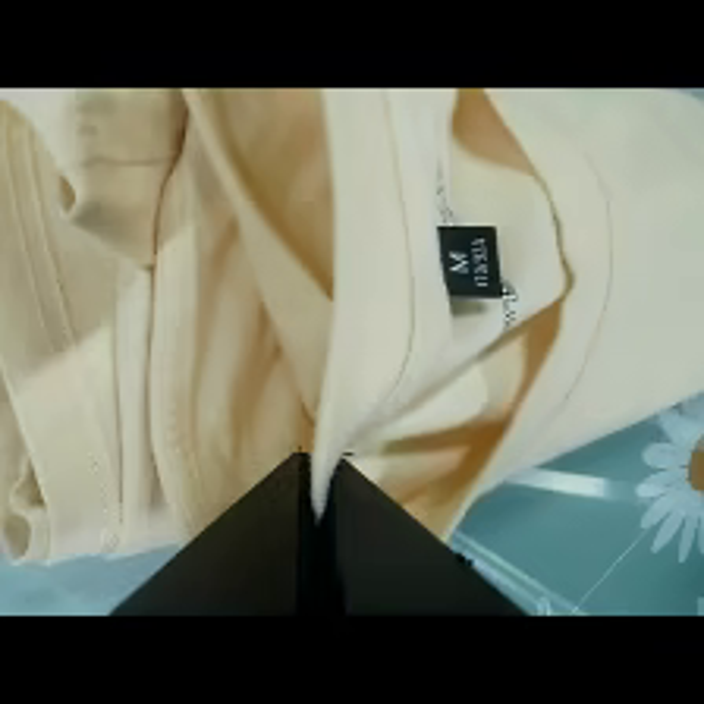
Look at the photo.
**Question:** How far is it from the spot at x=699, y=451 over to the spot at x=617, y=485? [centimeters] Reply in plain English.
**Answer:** Straight-line distance, the spot at x=699, y=451 to the spot at x=617, y=485: 6.3 cm.

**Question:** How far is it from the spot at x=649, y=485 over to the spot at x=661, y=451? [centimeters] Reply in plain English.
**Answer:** Straight-line distance, the spot at x=649, y=485 to the spot at x=661, y=451: 1.9 cm.

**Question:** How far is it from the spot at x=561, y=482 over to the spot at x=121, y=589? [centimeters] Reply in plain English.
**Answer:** Straight-line distance, the spot at x=561, y=482 to the spot at x=121, y=589: 20.4 cm.

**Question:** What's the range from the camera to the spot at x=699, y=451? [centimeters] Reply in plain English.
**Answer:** In this image, the depth of the spot at x=699, y=451 is roughly 39.8 cm.

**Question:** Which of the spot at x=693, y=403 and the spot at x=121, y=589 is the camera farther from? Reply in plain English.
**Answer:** In terms of distance to the camera, between the spot at x=693, y=403 and the spot at x=121, y=589 the larger belongs to the spot at x=693, y=403.

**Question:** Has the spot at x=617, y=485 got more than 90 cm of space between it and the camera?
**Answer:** nope

